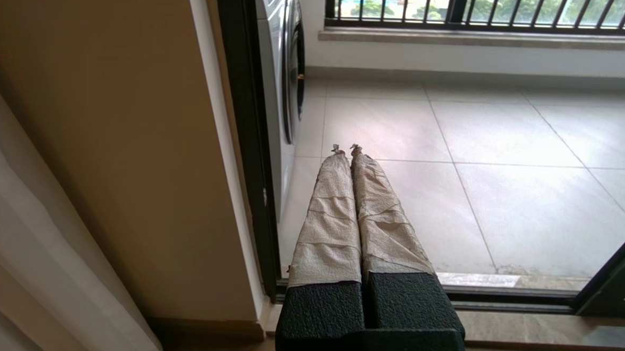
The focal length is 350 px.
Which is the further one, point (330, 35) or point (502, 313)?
point (330, 35)

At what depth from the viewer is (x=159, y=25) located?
1.162ft

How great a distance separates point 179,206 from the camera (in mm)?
507

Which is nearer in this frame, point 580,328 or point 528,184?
point 580,328

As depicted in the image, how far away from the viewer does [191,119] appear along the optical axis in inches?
16.79

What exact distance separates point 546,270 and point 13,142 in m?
1.41

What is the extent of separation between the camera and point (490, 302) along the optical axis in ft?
3.29

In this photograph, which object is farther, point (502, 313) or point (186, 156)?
point (502, 313)

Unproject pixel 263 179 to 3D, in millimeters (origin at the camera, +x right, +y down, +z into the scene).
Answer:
(-85, 7, 613)

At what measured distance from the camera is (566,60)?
2.08 m

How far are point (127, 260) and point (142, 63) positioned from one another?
33.3cm

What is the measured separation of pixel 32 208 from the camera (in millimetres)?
358

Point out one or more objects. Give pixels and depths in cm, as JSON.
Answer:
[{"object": "pale curtain", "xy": [31, 252], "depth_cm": 36.7}]

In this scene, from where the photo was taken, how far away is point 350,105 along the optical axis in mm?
1949

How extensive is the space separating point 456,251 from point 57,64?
121.7 cm

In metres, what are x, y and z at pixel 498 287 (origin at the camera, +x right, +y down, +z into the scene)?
(0.565, 0.341, 1.025)

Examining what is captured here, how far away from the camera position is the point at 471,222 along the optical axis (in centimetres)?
131.5

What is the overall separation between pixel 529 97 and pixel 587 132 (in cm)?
36.2
